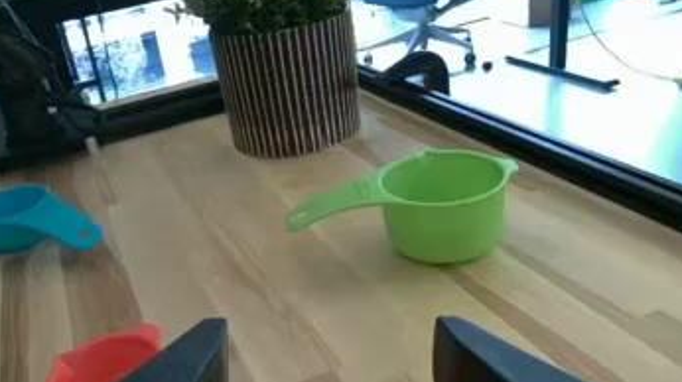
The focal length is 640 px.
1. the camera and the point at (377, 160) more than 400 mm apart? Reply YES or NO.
YES.
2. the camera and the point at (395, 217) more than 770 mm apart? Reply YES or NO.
NO.
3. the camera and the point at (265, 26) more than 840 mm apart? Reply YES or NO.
NO.
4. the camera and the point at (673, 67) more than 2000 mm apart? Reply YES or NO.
YES.
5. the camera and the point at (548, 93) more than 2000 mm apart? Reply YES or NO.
YES.
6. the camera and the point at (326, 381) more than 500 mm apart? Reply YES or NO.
NO.
